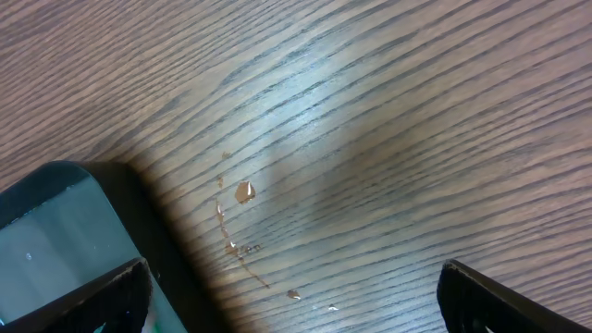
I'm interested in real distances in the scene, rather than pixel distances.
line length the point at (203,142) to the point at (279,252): 9.0 centimetres
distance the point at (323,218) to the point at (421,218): 6.1 centimetres
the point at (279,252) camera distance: 20.4 centimetres
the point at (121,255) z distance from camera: 21.7 centimetres
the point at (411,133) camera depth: 18.0 centimetres
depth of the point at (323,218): 19.6 centimetres
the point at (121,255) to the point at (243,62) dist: 16.3 centimetres
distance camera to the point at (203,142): 19.8 centimetres
